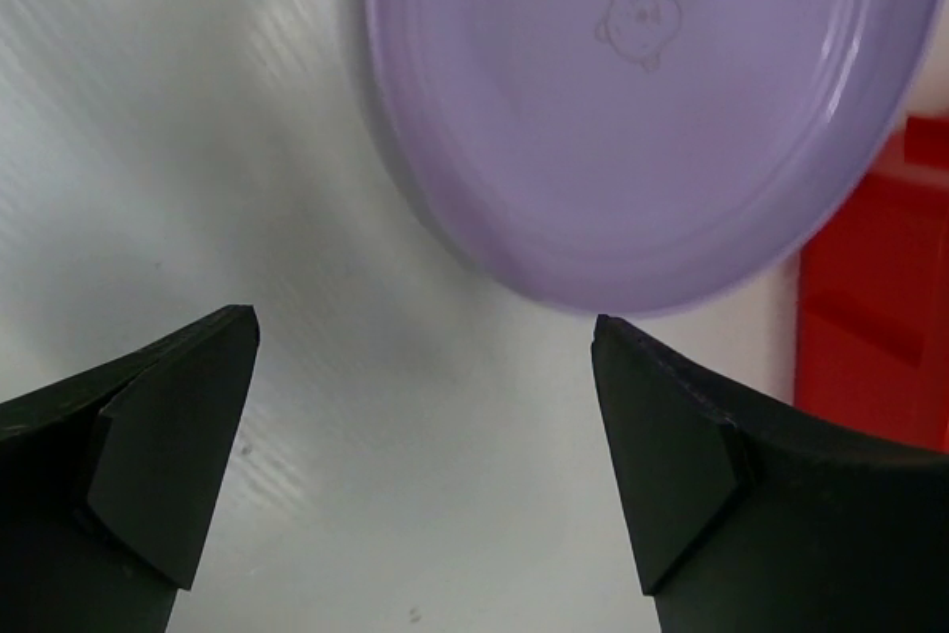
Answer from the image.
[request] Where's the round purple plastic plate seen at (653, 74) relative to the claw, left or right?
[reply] right
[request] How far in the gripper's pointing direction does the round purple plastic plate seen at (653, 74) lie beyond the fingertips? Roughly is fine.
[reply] roughly 10 centimetres
